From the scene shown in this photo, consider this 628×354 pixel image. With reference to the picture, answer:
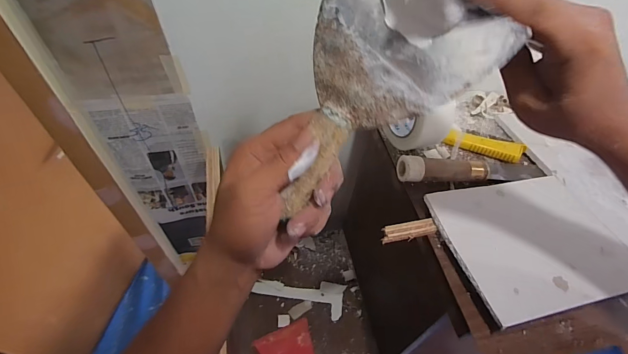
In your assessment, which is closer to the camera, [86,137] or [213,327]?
[213,327]

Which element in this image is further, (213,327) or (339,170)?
(213,327)

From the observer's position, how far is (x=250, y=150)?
0.257 metres

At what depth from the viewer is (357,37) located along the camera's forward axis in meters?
0.244

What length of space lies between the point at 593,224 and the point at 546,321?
6.34 inches

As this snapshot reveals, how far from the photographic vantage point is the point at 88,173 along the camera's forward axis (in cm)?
60.6

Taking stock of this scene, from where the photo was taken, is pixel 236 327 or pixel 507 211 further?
pixel 236 327

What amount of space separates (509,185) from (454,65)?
1.040 feet

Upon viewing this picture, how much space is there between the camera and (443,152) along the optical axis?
51.6 cm

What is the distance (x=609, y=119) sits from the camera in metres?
0.236

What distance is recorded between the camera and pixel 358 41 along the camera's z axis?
24.4cm

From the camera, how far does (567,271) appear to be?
368 mm

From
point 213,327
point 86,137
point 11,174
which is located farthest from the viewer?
point 11,174

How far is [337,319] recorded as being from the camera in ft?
2.281

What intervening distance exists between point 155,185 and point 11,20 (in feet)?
1.030

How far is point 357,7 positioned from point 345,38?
0.023m

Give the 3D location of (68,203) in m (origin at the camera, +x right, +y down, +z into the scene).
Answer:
(-1.211, 0.135, 1.718)

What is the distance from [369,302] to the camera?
715 mm

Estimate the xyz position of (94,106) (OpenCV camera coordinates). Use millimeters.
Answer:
(-322, -102, 516)

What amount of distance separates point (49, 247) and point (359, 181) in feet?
5.536

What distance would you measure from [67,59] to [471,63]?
491mm

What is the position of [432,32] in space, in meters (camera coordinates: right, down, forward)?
(0.076, -0.092, 0.218)

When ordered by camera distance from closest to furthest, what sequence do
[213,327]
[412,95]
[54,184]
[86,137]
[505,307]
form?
1. [412,95]
2. [213,327]
3. [505,307]
4. [86,137]
5. [54,184]
